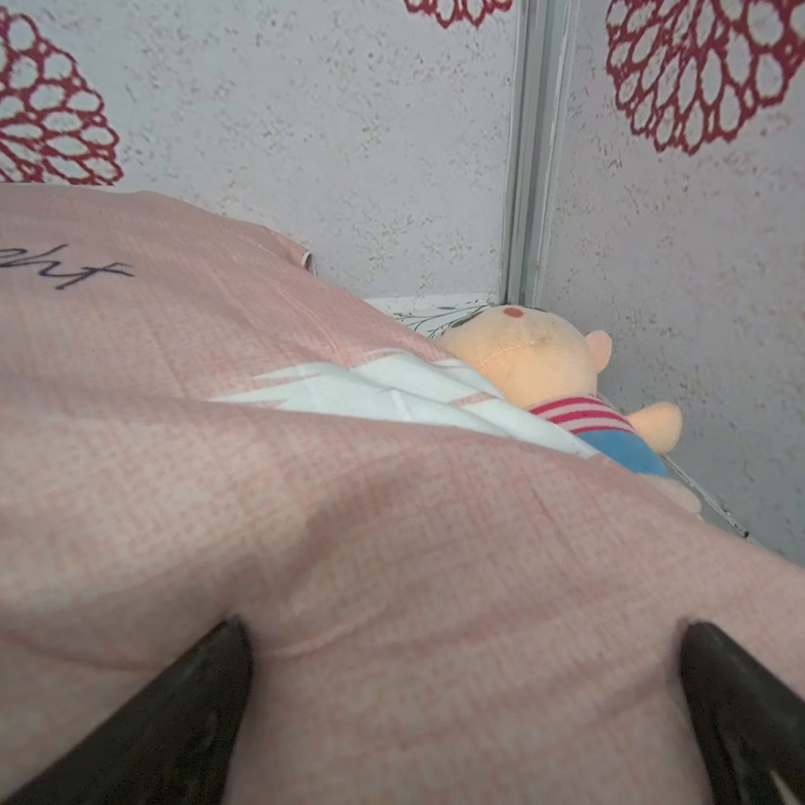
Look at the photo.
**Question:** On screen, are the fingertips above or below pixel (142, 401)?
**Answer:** Below.

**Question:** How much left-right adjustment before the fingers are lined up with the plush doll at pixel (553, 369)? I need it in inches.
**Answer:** Right by 1.7 in.

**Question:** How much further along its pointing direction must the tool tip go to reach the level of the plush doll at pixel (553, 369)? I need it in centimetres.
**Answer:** 15.4 cm.

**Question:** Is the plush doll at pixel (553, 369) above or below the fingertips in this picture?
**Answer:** Above.

